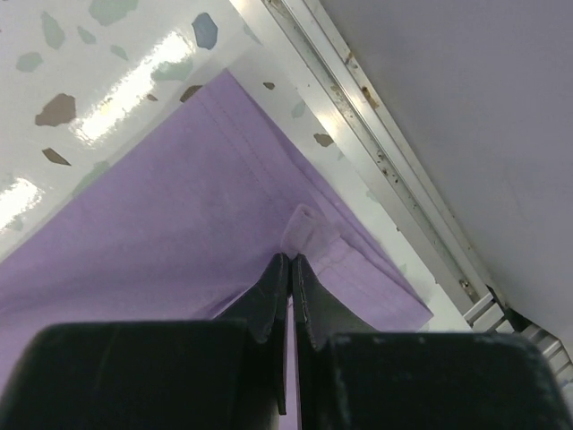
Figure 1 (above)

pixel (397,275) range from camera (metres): 0.258
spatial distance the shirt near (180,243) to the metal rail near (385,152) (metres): 0.154
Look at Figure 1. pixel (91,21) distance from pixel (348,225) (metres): 0.173
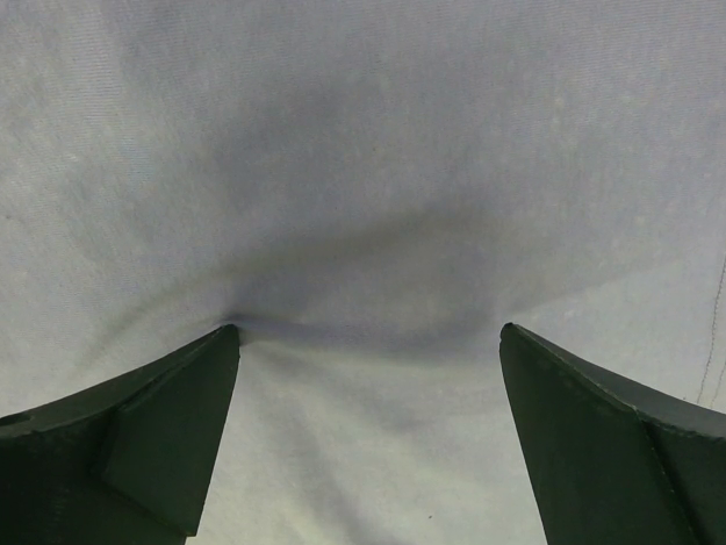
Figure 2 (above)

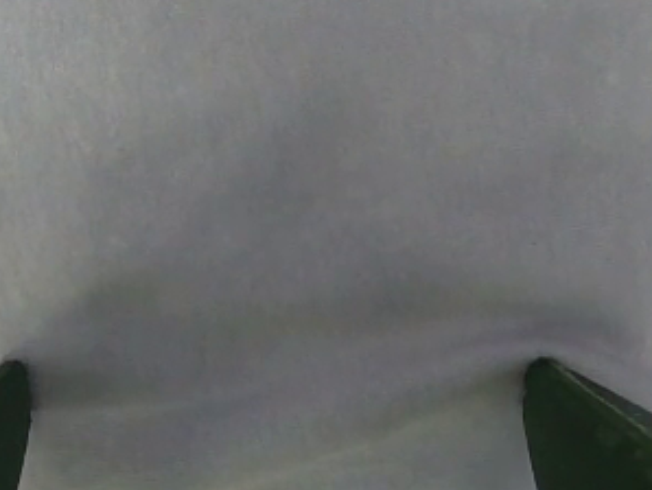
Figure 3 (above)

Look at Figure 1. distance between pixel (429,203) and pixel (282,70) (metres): 0.158
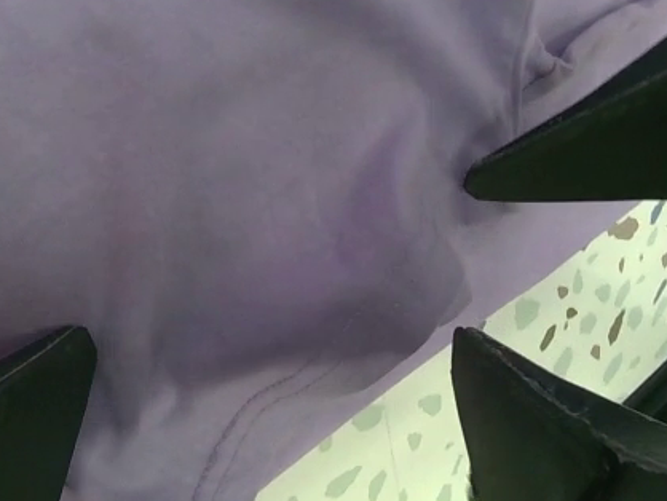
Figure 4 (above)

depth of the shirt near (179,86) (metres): 0.143
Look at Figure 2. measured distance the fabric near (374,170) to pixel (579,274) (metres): 0.081
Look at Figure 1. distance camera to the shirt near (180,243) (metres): 0.198
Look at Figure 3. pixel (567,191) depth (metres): 0.145
